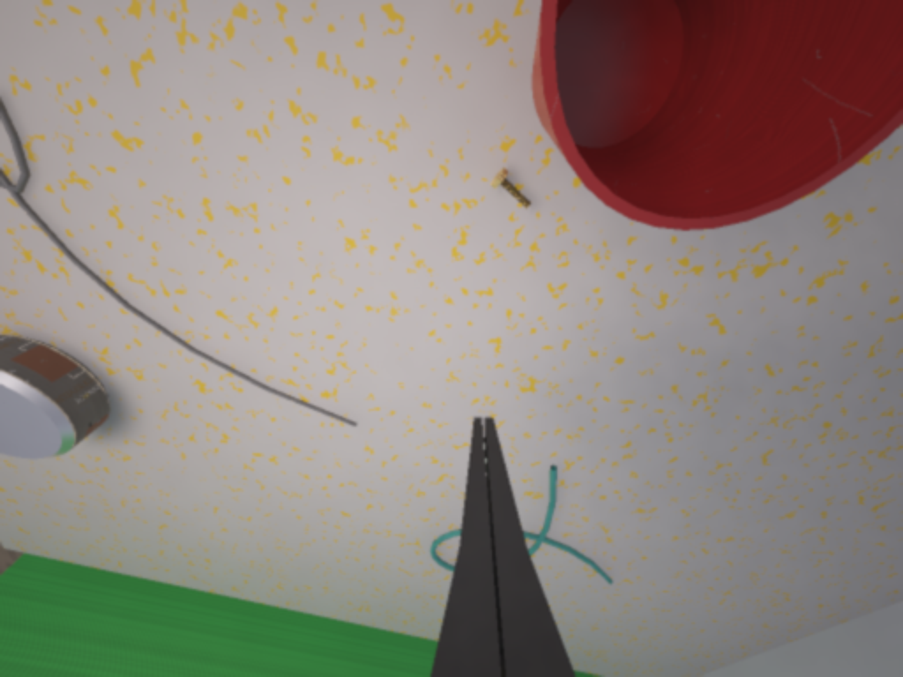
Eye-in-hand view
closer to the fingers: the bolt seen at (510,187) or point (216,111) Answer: The bolt seen at (510,187).
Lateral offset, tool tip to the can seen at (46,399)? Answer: Left 26.2 cm.
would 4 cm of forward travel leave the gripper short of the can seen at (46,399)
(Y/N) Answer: Y.
